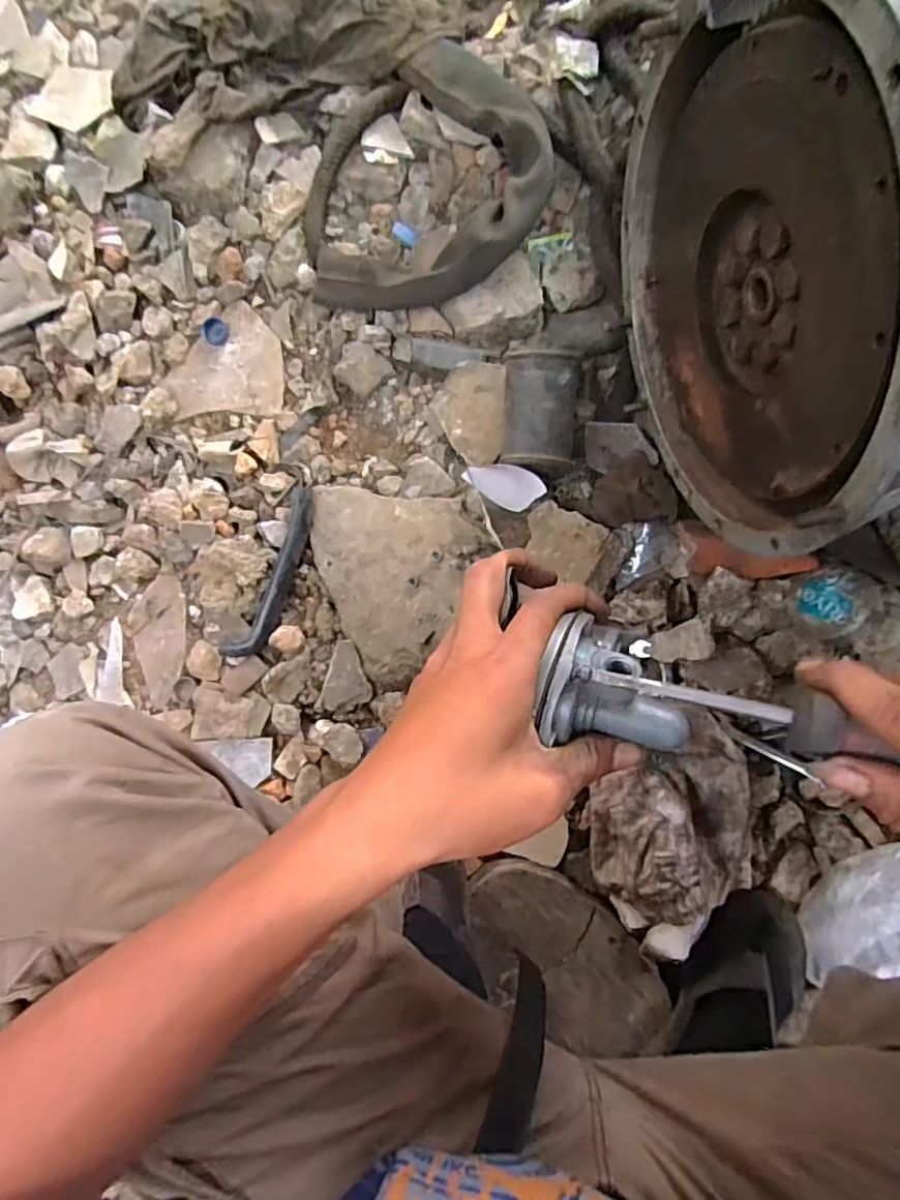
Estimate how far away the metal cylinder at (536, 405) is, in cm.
65.1
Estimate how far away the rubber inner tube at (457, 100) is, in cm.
66.5
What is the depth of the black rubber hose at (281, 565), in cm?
69.8
